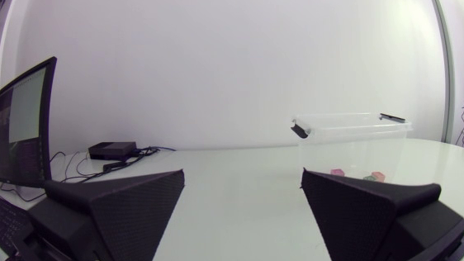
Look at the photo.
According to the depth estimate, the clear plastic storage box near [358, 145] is 0.32 meters from the camera.
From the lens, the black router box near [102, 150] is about 0.66 meters away.
